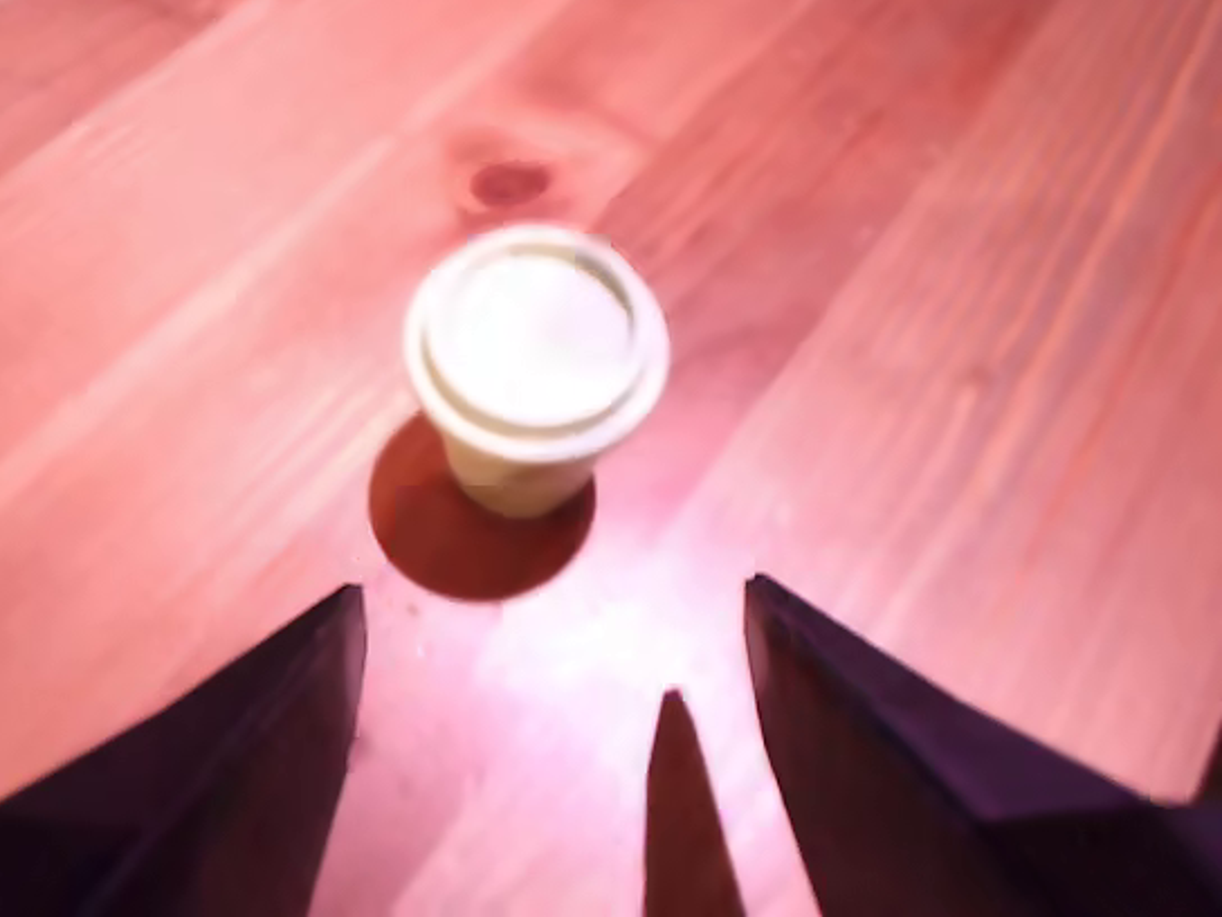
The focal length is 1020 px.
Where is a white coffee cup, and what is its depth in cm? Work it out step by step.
Pixel: (535, 333)
Edge pixels: (439, 428), (642, 283)
Size in the image = √((642 − 439)² + (428 − 283)²) = 249 px
Physical size ≈ 3.5 cm
Depth = focal length × physical size ÷ size in the image = 1020 × 3.5 ÷ 249 = 14.3 cm
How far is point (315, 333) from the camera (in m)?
0.181
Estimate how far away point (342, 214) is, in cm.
19.5
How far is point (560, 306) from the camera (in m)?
0.141
